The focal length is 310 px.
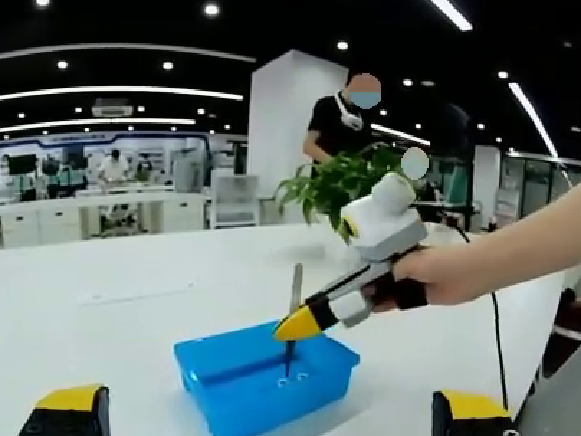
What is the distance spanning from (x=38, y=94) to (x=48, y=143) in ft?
3.756

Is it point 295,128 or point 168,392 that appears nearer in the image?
point 168,392

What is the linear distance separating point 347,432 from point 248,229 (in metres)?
1.058

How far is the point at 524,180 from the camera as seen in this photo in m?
4.407

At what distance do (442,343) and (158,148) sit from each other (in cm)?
562.1

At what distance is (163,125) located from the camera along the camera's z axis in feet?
16.788

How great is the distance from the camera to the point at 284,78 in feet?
11.182

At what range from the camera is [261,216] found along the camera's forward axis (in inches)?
127.37

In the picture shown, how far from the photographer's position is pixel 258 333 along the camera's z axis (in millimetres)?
345

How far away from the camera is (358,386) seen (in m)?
0.315

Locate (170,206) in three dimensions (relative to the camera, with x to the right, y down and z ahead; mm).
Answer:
(-1129, -122, 2712)

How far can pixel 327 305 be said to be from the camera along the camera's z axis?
27.6 centimetres

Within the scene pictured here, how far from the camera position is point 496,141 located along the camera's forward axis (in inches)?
191.08

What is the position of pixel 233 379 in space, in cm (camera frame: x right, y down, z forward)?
(-6.4, 18.5, 31.1)

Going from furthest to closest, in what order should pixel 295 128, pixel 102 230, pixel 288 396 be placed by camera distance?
pixel 102 230
pixel 295 128
pixel 288 396

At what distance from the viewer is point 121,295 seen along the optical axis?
515 millimetres

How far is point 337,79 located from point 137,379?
390.6cm

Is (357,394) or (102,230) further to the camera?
(102,230)

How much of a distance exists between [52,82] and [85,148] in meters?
1.492

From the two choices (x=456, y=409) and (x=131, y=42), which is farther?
(x=131, y=42)

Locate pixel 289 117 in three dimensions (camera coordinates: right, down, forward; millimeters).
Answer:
(1, -1151, 3338)

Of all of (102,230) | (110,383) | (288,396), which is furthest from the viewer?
(102,230)

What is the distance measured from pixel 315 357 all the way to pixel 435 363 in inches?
6.92
